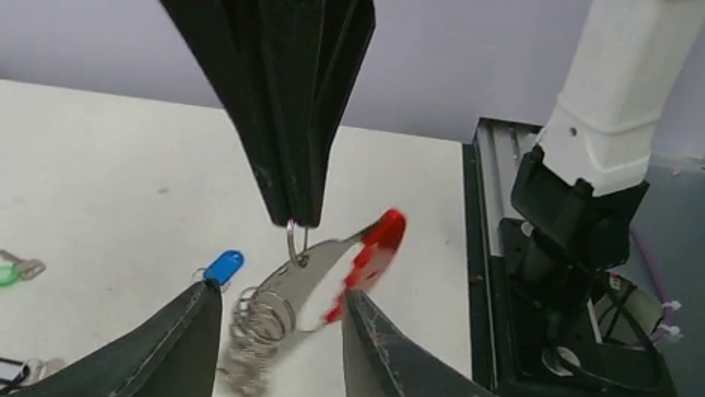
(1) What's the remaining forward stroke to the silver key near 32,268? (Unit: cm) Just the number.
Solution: 22
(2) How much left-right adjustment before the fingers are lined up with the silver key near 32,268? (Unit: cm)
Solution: 24 left
